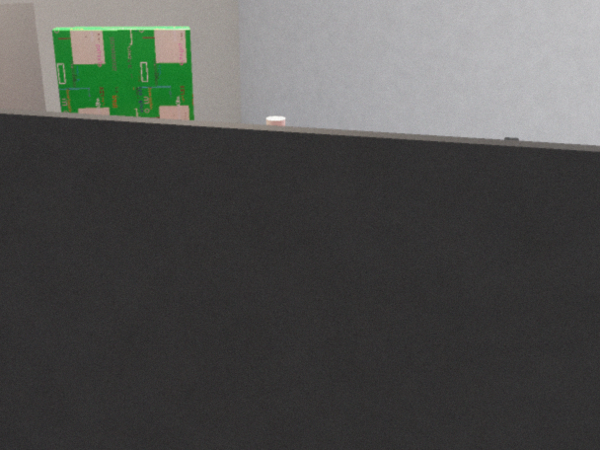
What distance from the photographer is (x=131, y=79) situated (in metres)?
1.06

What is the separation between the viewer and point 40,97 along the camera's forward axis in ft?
5.23

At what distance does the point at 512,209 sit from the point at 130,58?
74.1 cm

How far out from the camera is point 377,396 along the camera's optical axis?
57.7 cm

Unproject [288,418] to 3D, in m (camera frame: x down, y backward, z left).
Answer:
(0.174, -0.610, 0.010)

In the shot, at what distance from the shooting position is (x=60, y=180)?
591 mm

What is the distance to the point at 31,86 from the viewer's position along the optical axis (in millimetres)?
1556

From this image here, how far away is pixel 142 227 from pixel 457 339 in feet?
0.92

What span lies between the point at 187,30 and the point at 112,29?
0.367 feet

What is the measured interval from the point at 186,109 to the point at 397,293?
0.66 meters

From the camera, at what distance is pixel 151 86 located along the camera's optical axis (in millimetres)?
1074

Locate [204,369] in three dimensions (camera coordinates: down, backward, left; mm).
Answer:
(131, -617, 86)

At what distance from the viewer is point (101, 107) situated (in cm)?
107.0

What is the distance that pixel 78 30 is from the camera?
3.368 ft

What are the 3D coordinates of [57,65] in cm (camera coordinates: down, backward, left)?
(-24.4, -103.8, 37.1)

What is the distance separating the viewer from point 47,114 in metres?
0.58

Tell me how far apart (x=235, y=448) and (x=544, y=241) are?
1.118 feet
